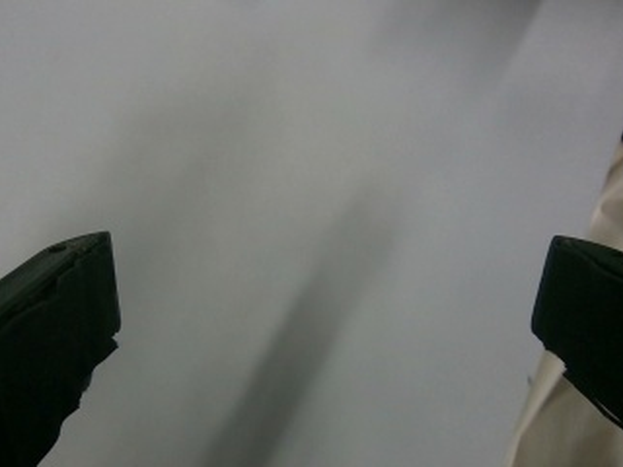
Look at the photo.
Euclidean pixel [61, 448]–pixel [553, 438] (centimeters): 21.2
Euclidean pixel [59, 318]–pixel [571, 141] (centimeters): 24.2
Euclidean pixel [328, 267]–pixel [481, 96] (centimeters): 12.1
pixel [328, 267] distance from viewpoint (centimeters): 19.1
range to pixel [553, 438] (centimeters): 19.9
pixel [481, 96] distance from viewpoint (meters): 0.222
